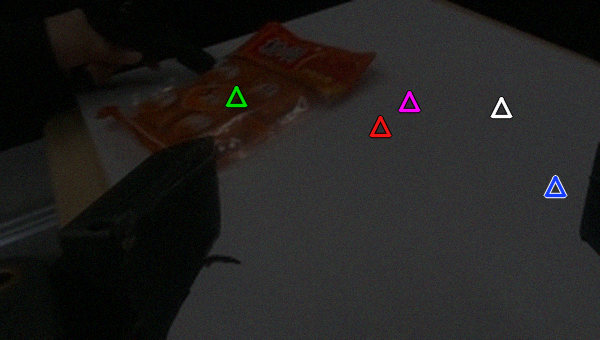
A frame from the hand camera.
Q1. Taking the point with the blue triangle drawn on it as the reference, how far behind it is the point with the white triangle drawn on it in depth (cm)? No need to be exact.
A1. 9

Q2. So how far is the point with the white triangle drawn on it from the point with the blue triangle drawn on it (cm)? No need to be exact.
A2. 12

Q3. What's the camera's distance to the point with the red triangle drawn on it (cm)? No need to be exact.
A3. 44

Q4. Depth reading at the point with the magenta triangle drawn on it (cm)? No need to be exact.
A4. 46

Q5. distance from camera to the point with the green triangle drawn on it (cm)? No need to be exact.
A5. 48

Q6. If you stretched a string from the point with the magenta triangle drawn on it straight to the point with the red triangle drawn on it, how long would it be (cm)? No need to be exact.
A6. 5

